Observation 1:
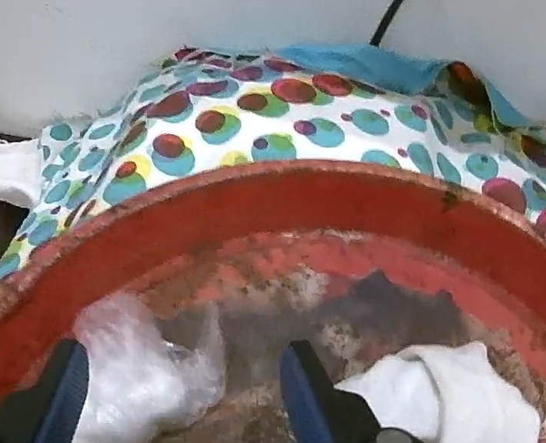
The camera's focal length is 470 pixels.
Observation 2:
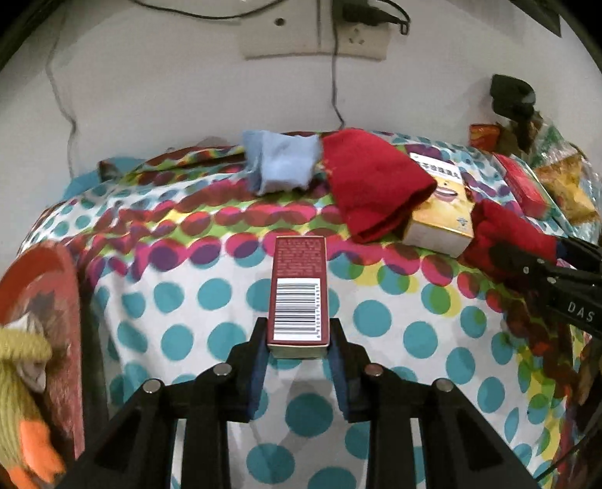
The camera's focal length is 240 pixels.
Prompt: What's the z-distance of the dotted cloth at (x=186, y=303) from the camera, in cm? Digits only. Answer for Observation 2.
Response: 14.3

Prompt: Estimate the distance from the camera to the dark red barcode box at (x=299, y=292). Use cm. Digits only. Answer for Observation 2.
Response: 11.1

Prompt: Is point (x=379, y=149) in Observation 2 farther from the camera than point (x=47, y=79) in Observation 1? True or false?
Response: false

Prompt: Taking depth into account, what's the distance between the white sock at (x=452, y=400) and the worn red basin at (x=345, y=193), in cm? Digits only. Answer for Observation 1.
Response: 12.1

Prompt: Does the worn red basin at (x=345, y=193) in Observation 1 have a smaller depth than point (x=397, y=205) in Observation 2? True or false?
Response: false

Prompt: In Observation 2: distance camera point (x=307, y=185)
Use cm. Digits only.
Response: 20.0

